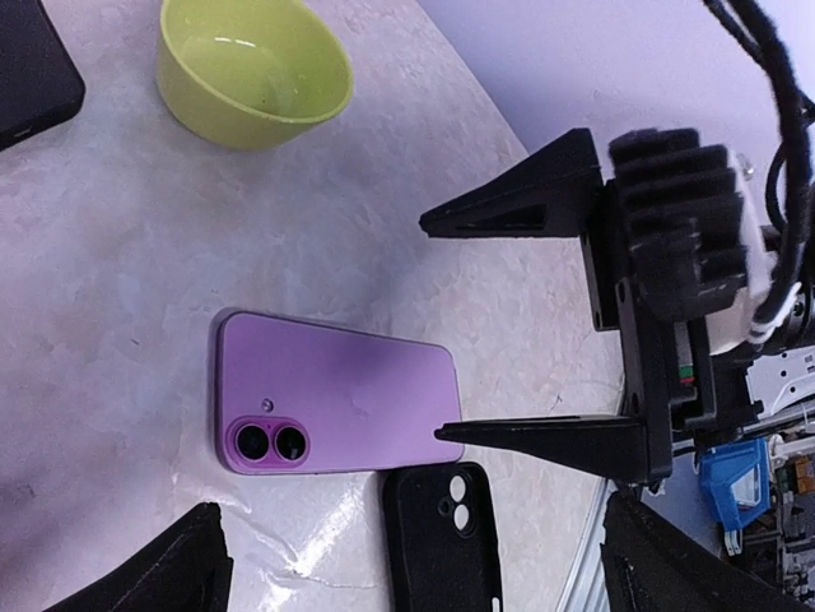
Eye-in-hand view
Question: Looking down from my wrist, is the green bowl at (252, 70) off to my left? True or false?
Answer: true

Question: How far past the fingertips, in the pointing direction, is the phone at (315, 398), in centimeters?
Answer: ~10.2cm

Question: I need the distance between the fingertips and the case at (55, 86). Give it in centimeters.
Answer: ~22.8cm

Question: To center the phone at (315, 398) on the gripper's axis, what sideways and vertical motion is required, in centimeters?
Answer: 4.4cm left, 4.1cm down

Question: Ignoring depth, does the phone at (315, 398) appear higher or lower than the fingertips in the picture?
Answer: higher

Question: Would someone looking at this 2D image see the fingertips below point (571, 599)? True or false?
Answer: false

